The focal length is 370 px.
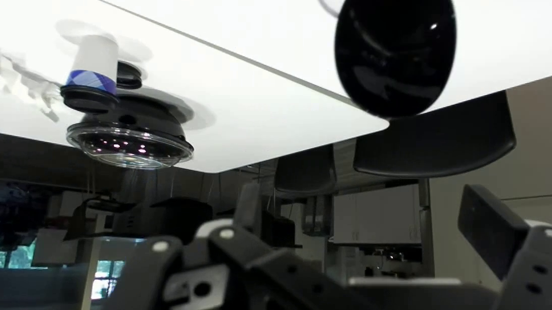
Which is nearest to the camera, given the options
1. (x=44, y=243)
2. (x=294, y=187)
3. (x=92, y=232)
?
(x=294, y=187)

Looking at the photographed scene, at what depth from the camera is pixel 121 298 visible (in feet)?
0.291

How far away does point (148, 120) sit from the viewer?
2.432 feet

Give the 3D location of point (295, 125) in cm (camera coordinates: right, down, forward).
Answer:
(4.7, -7.1, 88.5)

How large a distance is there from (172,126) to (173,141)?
0.128ft

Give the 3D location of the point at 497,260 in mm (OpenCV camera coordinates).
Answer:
(78, 37, 128)

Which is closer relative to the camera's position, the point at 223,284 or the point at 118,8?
the point at 223,284

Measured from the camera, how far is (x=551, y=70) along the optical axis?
22.43 inches

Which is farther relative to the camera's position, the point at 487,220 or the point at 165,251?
the point at 487,220

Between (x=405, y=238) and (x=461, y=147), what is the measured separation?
346.0 cm

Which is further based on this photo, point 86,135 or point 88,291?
point 88,291

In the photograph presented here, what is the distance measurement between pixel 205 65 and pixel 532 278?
1.970 ft

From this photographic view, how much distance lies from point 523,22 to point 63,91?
2.019ft

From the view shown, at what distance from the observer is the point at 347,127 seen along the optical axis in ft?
2.886

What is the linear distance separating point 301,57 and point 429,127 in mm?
516

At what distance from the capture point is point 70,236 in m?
3.214

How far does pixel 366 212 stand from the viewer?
4.541 m

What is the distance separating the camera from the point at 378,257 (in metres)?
4.624

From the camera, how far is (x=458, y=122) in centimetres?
89.1

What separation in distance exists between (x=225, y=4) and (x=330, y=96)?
310mm

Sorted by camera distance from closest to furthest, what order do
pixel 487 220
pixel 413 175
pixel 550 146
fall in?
1. pixel 487 220
2. pixel 413 175
3. pixel 550 146

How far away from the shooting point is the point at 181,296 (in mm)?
108

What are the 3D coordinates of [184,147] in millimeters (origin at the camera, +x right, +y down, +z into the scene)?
(-191, -17, 788)
